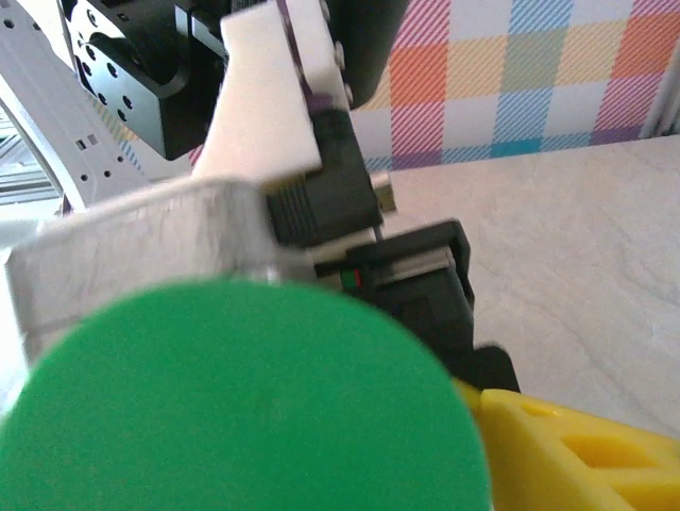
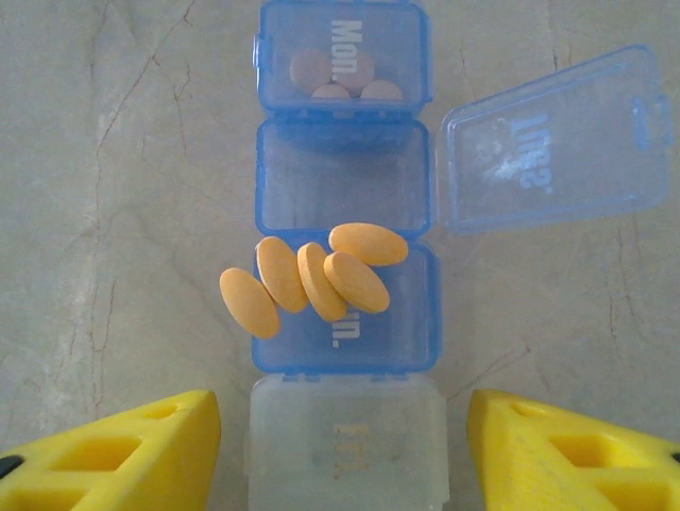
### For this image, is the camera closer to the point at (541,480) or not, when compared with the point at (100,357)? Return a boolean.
true

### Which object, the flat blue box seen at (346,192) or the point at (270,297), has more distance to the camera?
flat blue box seen at (346,192)

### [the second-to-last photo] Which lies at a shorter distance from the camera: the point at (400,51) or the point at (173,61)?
point at (173,61)

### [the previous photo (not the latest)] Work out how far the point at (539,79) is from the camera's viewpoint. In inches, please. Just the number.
25.7

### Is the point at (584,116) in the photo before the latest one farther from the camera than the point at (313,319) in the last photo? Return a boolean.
true

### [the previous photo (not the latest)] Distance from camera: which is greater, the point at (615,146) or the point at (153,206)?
point at (615,146)

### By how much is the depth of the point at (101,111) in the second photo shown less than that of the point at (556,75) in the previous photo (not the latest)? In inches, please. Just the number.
21.1

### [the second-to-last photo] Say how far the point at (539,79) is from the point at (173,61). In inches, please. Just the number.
25.6

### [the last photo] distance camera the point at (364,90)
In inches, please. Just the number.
3.8

